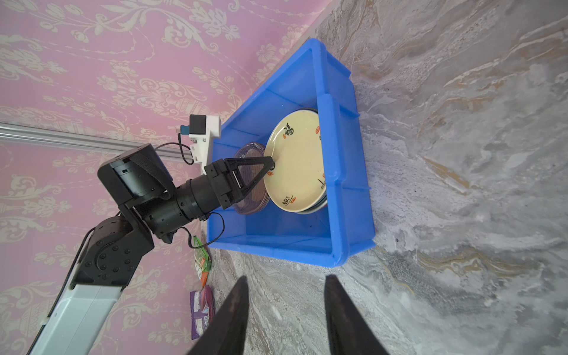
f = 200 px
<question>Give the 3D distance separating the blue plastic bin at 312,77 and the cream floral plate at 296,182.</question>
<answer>0.152 metres</answer>
